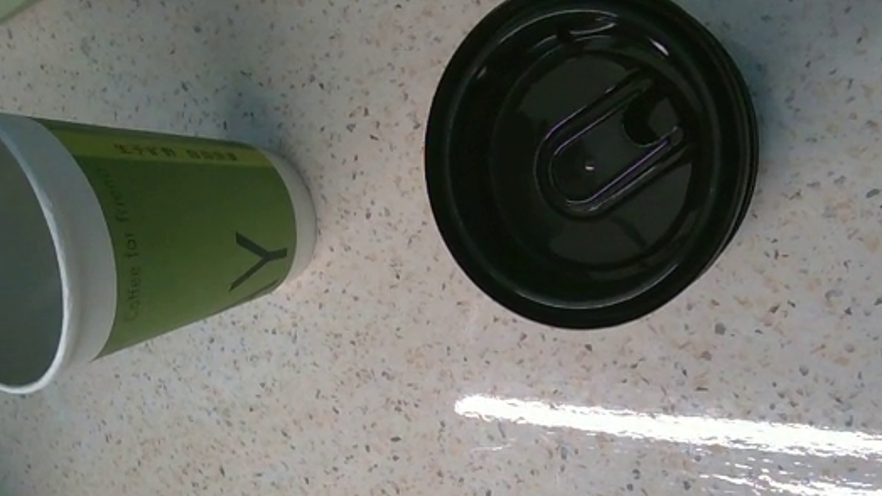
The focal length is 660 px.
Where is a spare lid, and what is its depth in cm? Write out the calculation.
Position in the image: (592, 147)
Endpoints: (466, 273), (708, 31)
Span in pixels = sqrt((708 - 466)^2 + (273 - 31)^2) = 342 px
Real span ≈ 9.0 cm
Depth = focal length * real span / span in pixels = 660 * 9.0 / 342 = 17.4 cm
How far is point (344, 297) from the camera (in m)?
0.28
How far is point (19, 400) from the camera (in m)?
0.43
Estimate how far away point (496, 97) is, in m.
0.19
